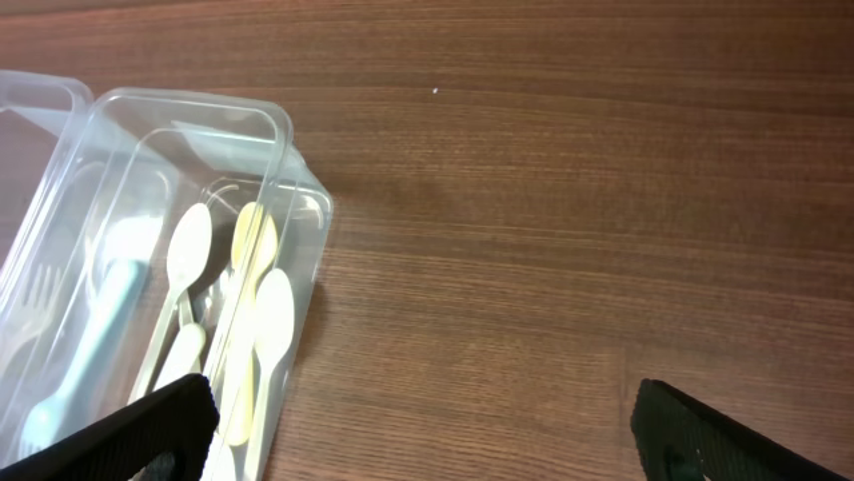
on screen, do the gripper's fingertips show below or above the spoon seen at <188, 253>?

below

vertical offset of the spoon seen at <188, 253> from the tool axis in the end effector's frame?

down: 6.4 cm

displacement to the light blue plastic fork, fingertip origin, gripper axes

left: 26.2 cm, down: 16.4 cm, forward: 14.8 cm

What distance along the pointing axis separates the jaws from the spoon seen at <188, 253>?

19.9 cm

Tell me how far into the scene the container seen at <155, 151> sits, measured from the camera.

29.1 cm

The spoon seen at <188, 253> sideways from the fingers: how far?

left: 16.6 cm

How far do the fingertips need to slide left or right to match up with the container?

left: 18.3 cm

